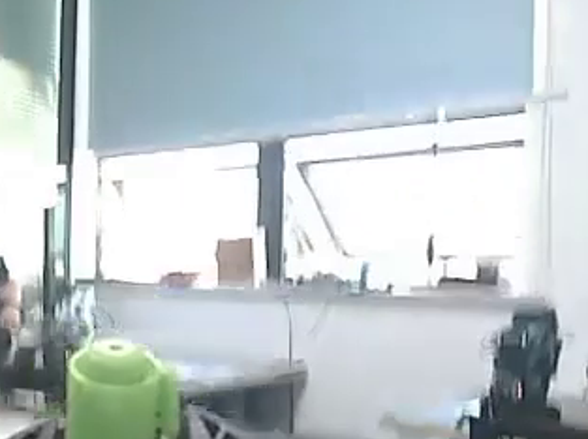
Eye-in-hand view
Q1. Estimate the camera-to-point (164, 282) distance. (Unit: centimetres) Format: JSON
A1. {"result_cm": 317}

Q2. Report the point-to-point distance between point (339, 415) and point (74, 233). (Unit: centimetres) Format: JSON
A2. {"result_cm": 135}

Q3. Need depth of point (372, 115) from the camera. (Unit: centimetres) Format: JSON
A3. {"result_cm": 263}

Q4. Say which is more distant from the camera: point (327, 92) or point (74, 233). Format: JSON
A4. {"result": "point (74, 233)"}

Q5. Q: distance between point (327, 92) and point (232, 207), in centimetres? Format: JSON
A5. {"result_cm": 55}

